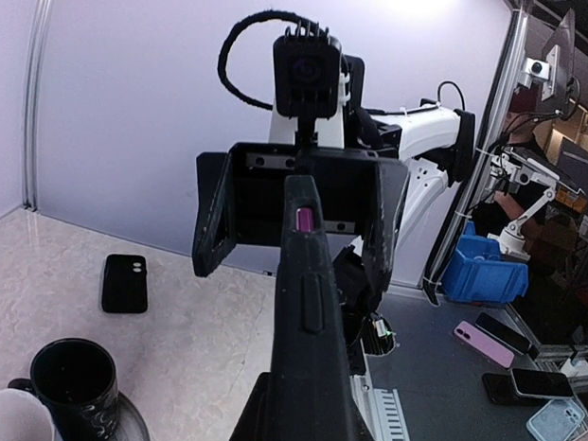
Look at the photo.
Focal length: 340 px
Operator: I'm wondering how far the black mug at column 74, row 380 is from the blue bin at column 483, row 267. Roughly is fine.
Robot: Roughly 0.79 m.
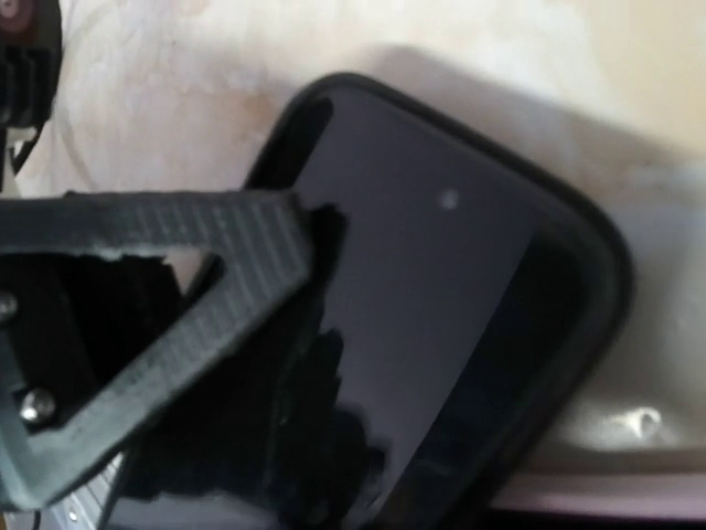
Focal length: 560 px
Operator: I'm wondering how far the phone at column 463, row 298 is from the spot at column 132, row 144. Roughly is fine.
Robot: Roughly 0.16 m.
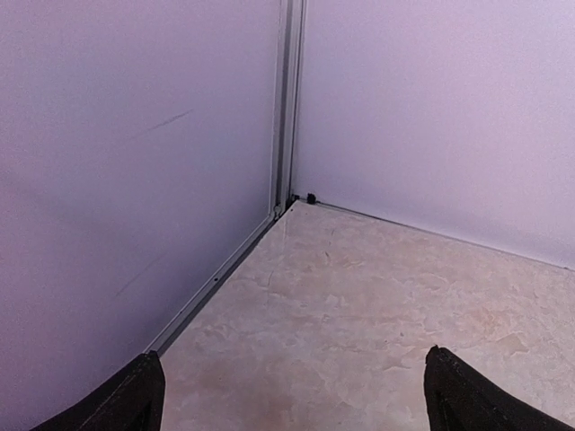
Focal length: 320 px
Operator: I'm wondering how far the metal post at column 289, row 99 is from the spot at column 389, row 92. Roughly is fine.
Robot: Roughly 0.15 m.
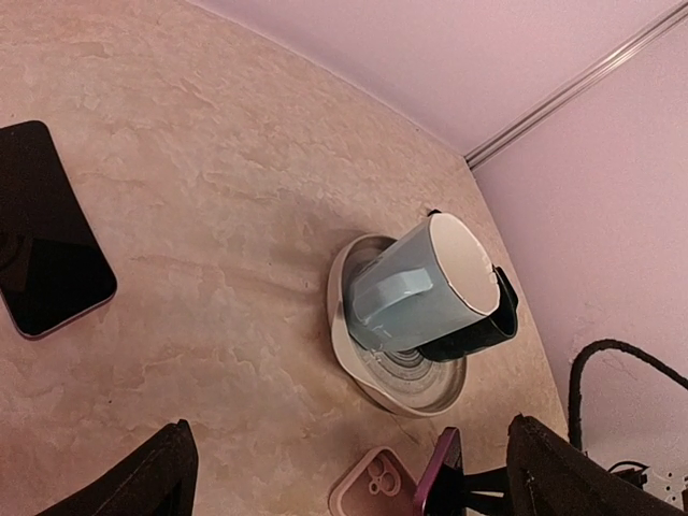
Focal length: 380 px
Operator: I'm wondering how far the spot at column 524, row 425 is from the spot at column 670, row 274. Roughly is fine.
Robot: Roughly 0.73 m.
